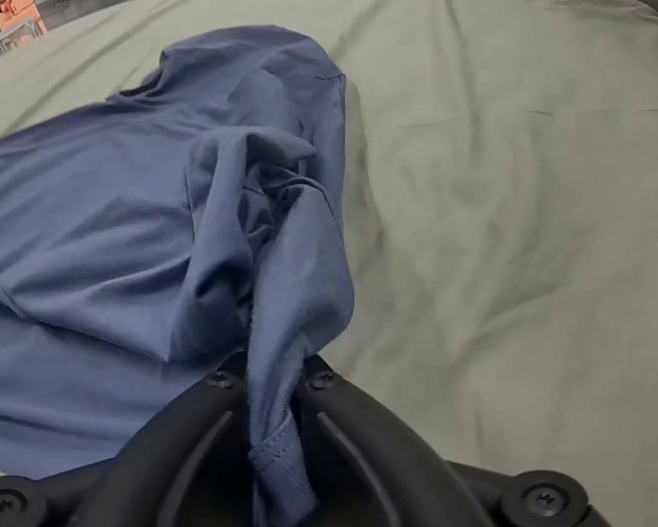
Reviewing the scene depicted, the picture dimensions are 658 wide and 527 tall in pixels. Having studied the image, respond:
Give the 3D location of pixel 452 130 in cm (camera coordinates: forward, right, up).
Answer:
(22.5, 8.5, 8.5)

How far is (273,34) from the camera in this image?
29.8 cm

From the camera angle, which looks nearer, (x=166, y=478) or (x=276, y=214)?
(x=166, y=478)

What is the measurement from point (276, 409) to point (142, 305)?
0.280ft

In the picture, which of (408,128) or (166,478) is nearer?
(166,478)

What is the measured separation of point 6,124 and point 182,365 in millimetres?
461

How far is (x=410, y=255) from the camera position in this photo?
0.175m

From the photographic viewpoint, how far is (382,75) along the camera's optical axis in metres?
0.273

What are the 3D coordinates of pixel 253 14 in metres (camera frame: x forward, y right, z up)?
(0.413, -0.096, 0.342)

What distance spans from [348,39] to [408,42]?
6.2cm

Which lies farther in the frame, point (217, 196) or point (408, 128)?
point (408, 128)

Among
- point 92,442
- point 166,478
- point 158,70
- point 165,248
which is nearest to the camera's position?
point 166,478

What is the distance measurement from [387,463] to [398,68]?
0.976 ft

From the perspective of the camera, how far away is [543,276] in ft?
0.531

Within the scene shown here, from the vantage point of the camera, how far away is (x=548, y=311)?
0.497 feet

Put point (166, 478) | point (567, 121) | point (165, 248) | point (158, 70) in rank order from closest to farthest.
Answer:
point (166, 478)
point (165, 248)
point (567, 121)
point (158, 70)

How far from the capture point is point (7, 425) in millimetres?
119

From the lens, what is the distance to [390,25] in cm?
34.0

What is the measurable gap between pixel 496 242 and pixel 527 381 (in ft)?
0.232

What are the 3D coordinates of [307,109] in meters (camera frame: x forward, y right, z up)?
(0.240, -0.013, 0.108)

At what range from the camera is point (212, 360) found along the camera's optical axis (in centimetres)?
13.4

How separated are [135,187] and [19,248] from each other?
0.351 feet

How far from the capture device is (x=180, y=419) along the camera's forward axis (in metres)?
0.077
